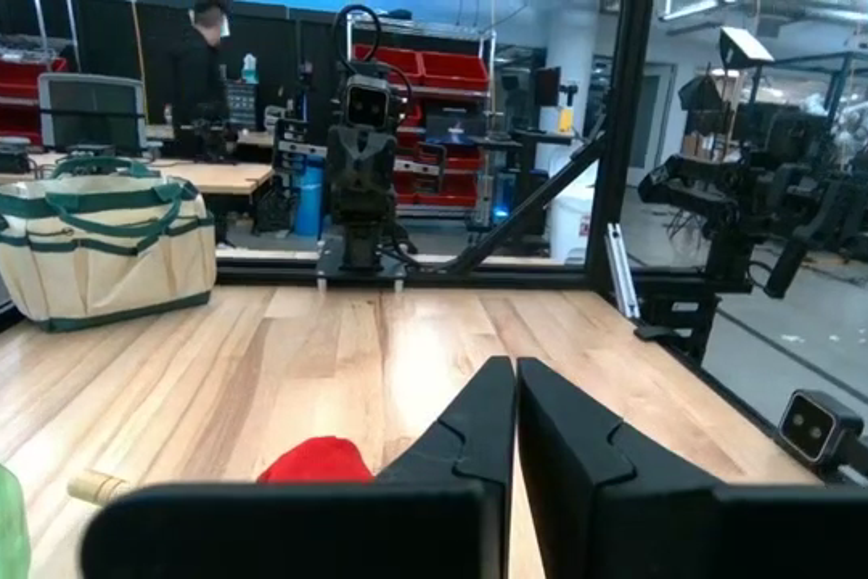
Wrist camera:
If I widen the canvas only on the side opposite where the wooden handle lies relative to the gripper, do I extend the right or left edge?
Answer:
right
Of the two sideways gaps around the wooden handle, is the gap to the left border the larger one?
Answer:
no
